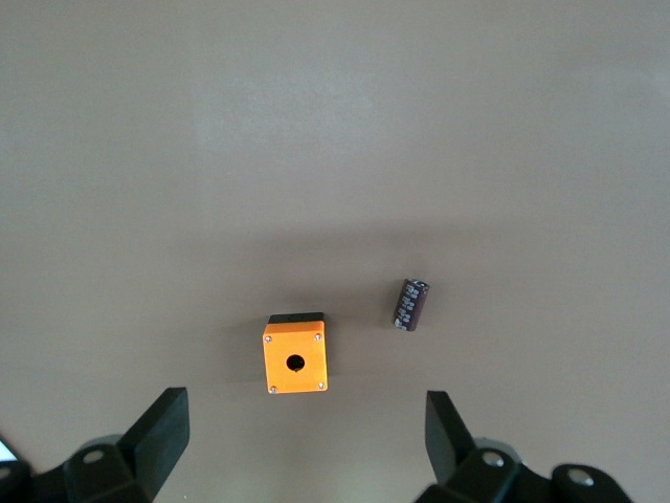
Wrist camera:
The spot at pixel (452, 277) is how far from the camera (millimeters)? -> 526
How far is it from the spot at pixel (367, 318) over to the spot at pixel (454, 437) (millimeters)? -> 421
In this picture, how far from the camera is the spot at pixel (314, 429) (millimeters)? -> 572
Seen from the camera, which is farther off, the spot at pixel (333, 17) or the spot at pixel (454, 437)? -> spot at pixel (333, 17)
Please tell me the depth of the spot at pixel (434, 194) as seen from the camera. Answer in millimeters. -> 501
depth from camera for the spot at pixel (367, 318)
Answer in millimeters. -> 536
